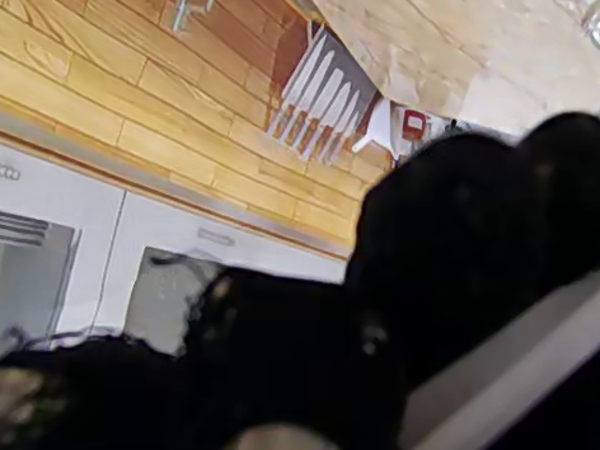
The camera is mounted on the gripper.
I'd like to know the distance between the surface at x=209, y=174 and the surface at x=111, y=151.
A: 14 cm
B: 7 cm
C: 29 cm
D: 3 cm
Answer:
A
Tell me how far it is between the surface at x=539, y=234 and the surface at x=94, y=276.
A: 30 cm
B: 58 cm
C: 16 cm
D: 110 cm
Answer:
B
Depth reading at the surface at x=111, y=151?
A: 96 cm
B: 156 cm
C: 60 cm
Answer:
C
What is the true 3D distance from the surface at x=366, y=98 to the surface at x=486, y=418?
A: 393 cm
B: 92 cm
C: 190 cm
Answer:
B
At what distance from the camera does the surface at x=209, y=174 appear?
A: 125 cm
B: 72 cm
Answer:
B
